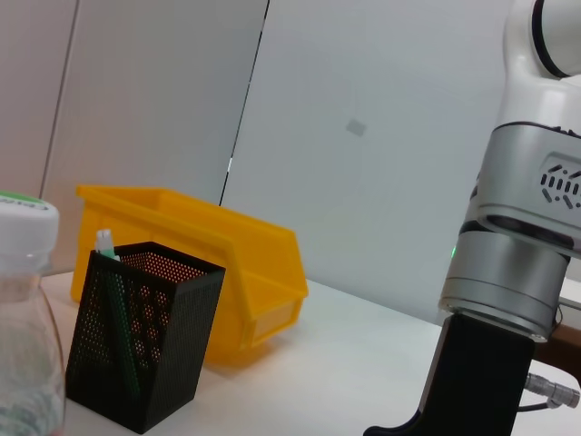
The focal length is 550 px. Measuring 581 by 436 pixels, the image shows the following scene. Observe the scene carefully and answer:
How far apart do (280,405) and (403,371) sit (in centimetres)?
20.0

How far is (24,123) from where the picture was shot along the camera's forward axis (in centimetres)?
54.7

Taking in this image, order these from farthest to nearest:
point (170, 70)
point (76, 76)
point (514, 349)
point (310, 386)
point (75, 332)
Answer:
point (170, 70) → point (76, 76) → point (310, 386) → point (75, 332) → point (514, 349)

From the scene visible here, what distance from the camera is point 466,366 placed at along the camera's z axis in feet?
1.061

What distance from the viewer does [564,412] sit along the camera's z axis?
0.616 m

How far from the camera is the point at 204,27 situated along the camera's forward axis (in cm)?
77.3

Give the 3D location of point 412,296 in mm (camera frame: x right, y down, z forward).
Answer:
(204, 121, 885)

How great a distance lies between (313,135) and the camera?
2.989 feet

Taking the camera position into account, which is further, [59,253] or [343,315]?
[343,315]

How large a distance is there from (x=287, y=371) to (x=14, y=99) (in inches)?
14.47

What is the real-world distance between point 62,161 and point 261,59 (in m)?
0.434

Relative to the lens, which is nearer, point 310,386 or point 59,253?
point 310,386

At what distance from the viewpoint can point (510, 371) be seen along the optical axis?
1.045 feet

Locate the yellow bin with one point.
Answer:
(228, 272)

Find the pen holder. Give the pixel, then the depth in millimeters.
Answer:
(140, 349), 372 millimeters

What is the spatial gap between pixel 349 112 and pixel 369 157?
80 mm

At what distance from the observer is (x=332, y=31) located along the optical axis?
88.9 centimetres

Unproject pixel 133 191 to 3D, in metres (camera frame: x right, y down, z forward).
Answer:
(-0.166, -0.032, 0.611)

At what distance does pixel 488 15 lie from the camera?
822 mm
